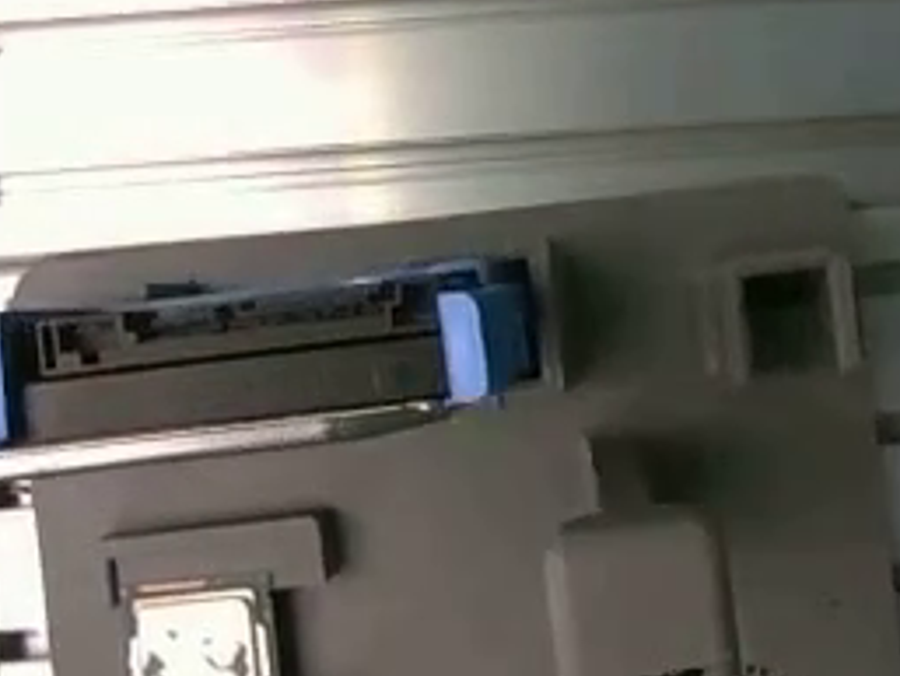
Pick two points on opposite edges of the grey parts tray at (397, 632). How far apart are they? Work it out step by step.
True size ≈ 21.6 cm
Opposite edges: (52, 615), (886, 517)
Apparent size = √((886 - 52)² + (615 - 517)²) = 840 px
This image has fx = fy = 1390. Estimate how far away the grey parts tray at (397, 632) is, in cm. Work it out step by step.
Distance from the camera = focal length × true size / apparent size = 1390 × 21.6 / 840 = 35.7 cm
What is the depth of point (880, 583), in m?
0.36
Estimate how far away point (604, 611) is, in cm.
21.9
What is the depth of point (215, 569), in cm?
34.4
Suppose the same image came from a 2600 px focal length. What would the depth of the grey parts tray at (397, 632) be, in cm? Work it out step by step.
Distance from the camera = focal length × true size / apparent size = 2600 × 21.6 / 840 = 66.9 cm
